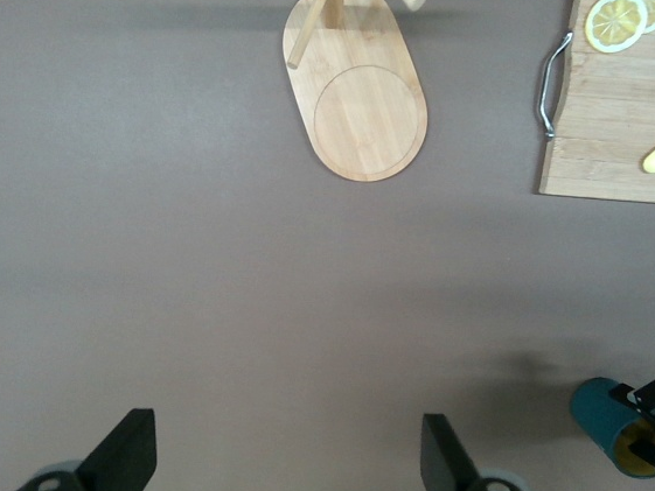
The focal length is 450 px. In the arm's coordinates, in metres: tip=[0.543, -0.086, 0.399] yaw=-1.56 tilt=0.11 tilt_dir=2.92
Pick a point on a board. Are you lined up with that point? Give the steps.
Board: pixel (354, 82)
Where the gripper would land: (317, 255)
Gap right in the image ≈ 0.046 m
Gap up in the image ≈ 0.200 m
Image right, in the arm's axes = (cos(yaw), sin(yaw)) = (cos(-1.56), sin(-1.56)) = (0.011, -1.000)
Image up, in the arm's axes = (-sin(yaw), cos(yaw)) = (1.000, 0.011)
Move = gap right × image right + gap up × image up = 0.046 × (0.011, -1.000) + 0.200 × (1.000, 0.011) = (0.201, -0.044) m
Goal = tip + move = (0.543, -0.086) + (0.201, -0.044) = (0.744, -0.130) m
Length of the move = √(0.201² + (-0.044)²) = 0.206 m
Lined up (within 0.02 m)? 0.206 ≥ 0.02, so no
